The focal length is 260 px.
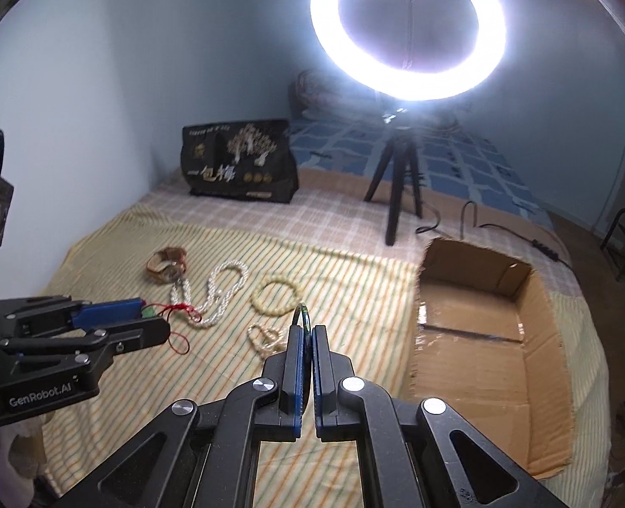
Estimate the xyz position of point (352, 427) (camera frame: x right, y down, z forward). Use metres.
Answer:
(0.012, 0.051, 0.064)

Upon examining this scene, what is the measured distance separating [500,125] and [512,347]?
1.509 m

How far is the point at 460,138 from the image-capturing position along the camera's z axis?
40.38 inches

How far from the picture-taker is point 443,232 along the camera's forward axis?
0.407m

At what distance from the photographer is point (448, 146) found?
2.868ft

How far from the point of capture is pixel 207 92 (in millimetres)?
605

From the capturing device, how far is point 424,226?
41.7 cm

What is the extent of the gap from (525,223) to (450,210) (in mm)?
215

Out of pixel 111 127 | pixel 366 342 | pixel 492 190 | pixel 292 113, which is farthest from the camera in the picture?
pixel 292 113

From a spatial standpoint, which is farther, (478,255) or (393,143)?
(393,143)

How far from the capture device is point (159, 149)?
526 mm

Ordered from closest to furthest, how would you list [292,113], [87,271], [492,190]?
[87,271]
[492,190]
[292,113]

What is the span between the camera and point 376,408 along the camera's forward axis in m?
0.065

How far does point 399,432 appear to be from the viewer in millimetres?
55

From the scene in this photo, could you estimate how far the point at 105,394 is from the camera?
19.0 cm

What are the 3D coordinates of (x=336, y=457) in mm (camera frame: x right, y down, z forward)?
(21, 168, 169)

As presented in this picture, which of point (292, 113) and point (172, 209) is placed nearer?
point (172, 209)

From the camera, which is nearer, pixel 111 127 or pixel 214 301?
pixel 214 301

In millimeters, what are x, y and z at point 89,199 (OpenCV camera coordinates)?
(-449, -116, 377)

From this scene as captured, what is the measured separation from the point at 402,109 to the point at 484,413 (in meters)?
0.389

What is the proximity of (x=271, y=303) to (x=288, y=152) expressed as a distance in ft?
0.854

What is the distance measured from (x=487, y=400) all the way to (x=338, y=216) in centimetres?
35.0

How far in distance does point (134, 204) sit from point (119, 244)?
154 mm
